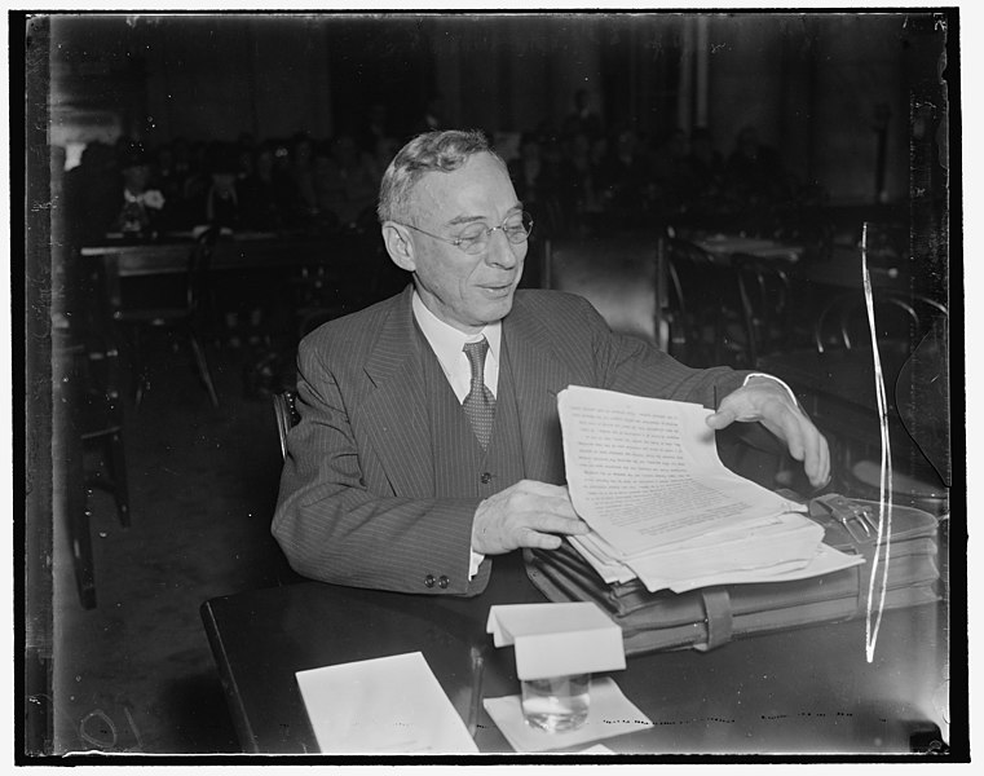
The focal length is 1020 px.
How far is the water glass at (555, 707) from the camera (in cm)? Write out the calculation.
Edges: (520, 701), (590, 701)
Actual size ≈ 8.7 cm
Apparent size = 590 - 520 = 70 px
Distance from the camera = focal length · actual size / apparent size = 1020 · 8.7 / 70 = 126.8 cm
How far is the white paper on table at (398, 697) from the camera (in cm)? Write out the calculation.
Edges: (296, 673), (478, 750)
Actual size ≈ 25.8 cm
Apparent size = √((478 - 296)² + (750 - 673)²) = 198 px
Distance from the camera = focal length · actual size / apparent size = 1020 · 25.8 / 198 = 132.9 cm
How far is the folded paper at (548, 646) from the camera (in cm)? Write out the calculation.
Edges: (493, 643), (622, 636)
Actual size ≈ 15.9 cm
Apparent size = √((622 - 493)² + (643 - 636)²) = 129 px
Distance from the camera = focal length · actual size / apparent size = 1020 · 15.9 / 129 = 125.7 cm
